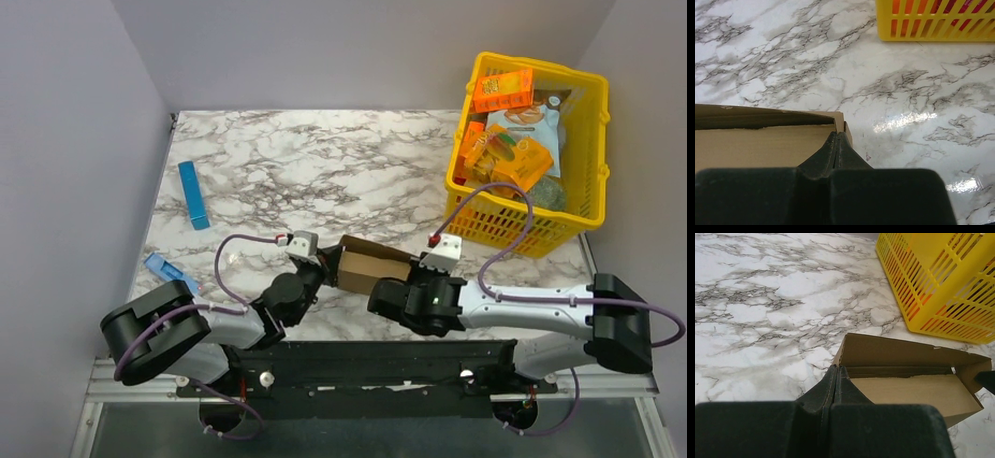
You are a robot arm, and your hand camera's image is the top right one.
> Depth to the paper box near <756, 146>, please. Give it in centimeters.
18.8cm or so.
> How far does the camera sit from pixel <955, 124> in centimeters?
Close to 25.0cm.
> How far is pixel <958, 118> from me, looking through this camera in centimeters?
Looks like 25.1cm.
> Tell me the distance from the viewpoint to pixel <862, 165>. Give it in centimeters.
I'd say 8.3cm.
